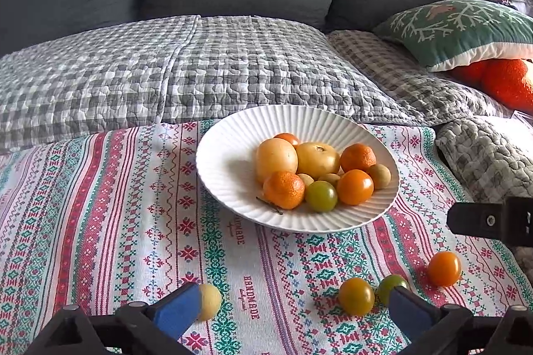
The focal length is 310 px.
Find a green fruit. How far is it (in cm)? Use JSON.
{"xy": [321, 197], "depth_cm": 27.4}
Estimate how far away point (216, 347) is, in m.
0.206
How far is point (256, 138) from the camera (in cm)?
35.3
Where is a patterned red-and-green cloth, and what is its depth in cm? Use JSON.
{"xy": [99, 222], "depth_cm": 25.9}
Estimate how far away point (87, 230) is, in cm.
24.7
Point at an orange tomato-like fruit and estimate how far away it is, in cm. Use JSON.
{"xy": [353, 186], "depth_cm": 27.9}
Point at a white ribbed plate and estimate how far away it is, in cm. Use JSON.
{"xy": [225, 151], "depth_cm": 32.1}
